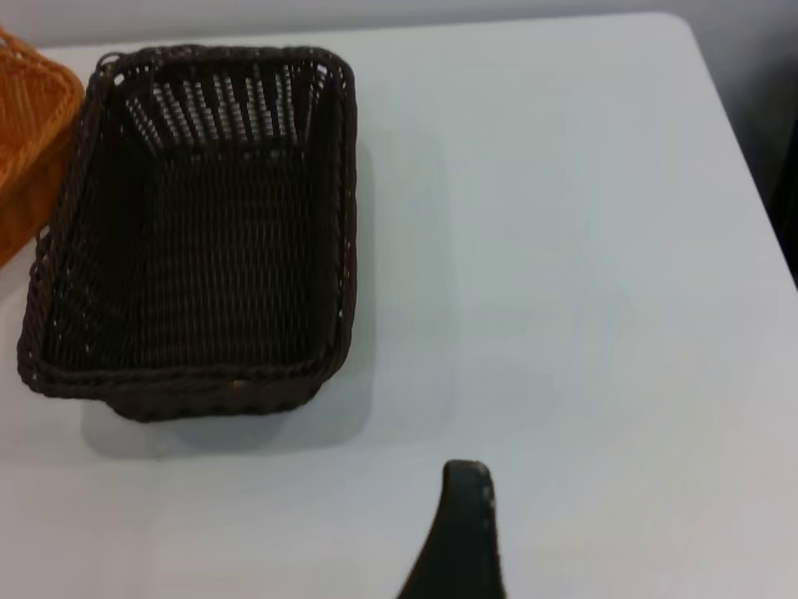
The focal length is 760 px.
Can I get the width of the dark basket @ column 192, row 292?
Approx. 8.2 inches.
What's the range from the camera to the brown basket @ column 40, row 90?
Approx. 26.0 inches.
